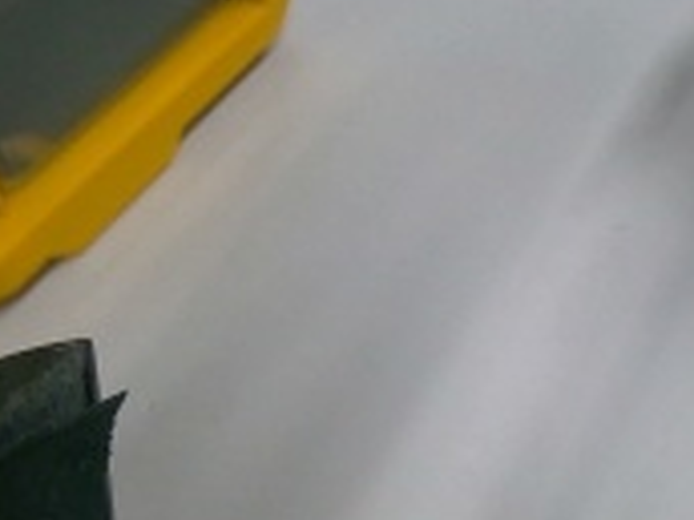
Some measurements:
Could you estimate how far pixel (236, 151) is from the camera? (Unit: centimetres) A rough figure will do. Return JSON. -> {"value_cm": 31}
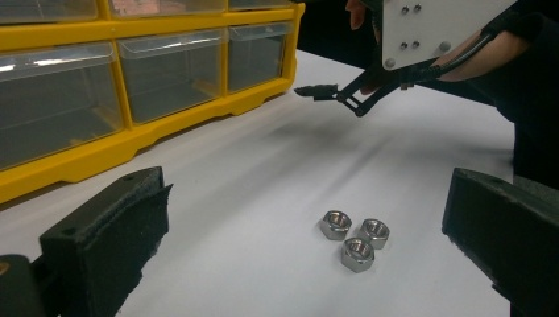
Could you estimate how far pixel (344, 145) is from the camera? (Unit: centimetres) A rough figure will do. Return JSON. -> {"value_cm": 34}
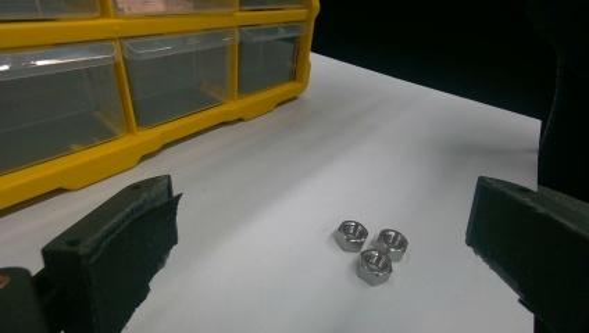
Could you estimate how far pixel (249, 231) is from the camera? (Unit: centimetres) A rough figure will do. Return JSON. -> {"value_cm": 23}
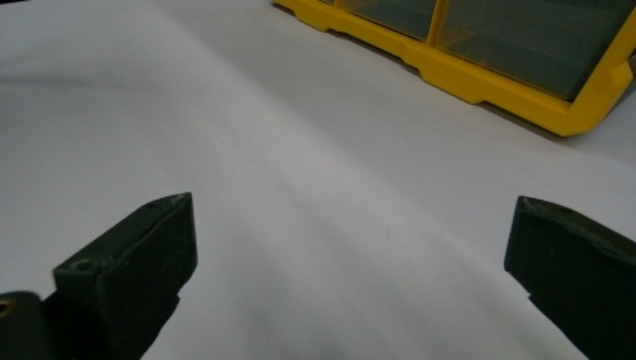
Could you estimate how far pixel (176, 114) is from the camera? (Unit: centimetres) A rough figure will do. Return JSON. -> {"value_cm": 25}
